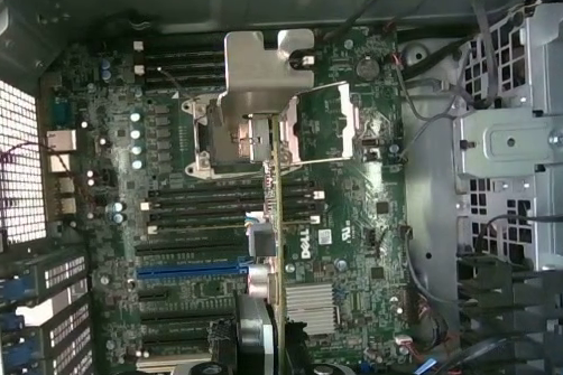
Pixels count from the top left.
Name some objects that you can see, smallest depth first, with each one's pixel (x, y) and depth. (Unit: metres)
gray metal bracket: [259, 80]; 0.136 m
silver heatsink: [312, 305]; 0.390 m
black cable: [440, 327]; 0.393 m
black cable: [445, 31]; 0.395 m
black cable: [409, 72]; 0.398 m

